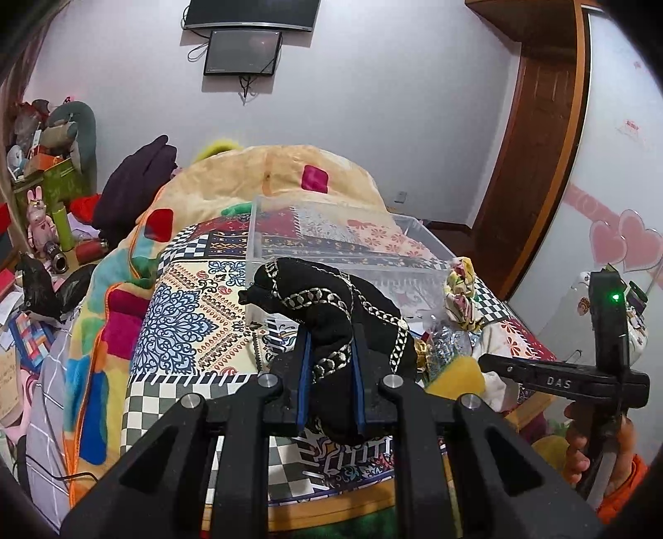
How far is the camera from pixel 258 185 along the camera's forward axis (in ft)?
2.18

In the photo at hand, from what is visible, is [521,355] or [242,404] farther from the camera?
[521,355]

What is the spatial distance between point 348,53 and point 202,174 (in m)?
1.20

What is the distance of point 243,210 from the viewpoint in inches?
21.25

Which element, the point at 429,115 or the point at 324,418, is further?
the point at 429,115

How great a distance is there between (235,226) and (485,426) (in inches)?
16.85

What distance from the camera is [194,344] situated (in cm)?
20.0

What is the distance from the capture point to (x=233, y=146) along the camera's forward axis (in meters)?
1.29

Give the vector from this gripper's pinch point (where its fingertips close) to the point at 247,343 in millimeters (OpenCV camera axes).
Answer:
(-77, 35, 88)

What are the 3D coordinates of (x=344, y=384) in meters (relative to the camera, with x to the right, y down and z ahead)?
(0.005, 0.045, 0.092)

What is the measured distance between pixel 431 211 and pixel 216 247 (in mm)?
1991

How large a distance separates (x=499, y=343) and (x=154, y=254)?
631 mm

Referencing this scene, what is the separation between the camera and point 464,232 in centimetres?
220.1

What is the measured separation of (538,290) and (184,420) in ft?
4.81

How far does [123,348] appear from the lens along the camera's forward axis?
296mm

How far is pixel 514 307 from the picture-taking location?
1.16 m

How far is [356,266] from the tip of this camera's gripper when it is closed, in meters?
0.11

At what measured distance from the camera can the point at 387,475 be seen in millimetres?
136

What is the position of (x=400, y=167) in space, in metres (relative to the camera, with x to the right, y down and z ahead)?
(0.489, -0.721, 1.684)

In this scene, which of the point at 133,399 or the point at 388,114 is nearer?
the point at 133,399

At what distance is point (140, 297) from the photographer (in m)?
0.35

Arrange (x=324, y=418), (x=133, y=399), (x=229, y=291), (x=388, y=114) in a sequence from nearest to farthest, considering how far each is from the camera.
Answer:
(x=324, y=418) < (x=133, y=399) < (x=229, y=291) < (x=388, y=114)

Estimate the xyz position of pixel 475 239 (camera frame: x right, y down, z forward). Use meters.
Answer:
(1.343, -0.263, 2.115)

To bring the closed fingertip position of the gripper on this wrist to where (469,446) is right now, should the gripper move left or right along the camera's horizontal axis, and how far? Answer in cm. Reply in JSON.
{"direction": "right", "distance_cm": 3.6}

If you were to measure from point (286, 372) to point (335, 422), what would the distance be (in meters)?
0.03

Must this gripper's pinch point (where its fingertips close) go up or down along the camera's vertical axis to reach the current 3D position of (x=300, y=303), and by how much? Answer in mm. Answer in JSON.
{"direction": "up", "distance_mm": 19}

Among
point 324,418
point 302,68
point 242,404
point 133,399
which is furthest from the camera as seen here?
point 302,68
